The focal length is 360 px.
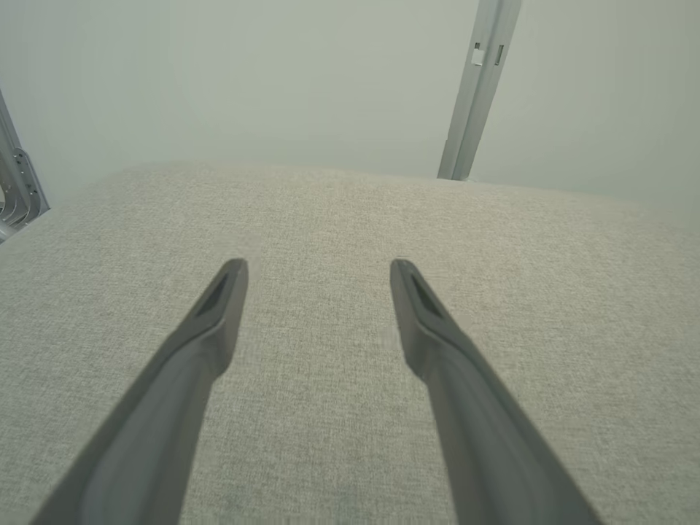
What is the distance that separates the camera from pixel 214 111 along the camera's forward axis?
2.313ft

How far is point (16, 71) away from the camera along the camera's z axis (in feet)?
2.126

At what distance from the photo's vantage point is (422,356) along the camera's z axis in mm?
84

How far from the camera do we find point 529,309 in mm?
266

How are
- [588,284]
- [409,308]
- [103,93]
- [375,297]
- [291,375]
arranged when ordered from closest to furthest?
[409,308] < [291,375] < [375,297] < [588,284] < [103,93]

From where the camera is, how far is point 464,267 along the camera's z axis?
0.296 meters

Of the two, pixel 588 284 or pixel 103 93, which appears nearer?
pixel 588 284

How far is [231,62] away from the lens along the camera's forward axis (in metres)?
0.650

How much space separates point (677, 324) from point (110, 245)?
44.4cm

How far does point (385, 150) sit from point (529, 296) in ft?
1.801

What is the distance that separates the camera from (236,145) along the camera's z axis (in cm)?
74.9

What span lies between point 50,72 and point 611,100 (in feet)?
3.754

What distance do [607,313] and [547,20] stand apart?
1.963ft

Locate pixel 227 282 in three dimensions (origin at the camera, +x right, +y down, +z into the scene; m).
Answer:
(-0.032, 0.005, 0.089)

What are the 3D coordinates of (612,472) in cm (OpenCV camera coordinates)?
(13.0, 10.4, 18.6)

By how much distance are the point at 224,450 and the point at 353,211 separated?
0.805 ft

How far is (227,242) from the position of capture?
29.5 centimetres

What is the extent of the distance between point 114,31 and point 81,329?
0.701 meters

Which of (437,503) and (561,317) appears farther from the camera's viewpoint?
(561,317)

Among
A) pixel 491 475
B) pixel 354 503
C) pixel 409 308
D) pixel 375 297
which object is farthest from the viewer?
pixel 375 297

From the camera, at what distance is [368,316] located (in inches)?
9.59

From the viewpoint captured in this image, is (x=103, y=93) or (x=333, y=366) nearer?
(x=333, y=366)

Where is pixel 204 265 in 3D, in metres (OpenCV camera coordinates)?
(-0.115, 0.001, 0.269)
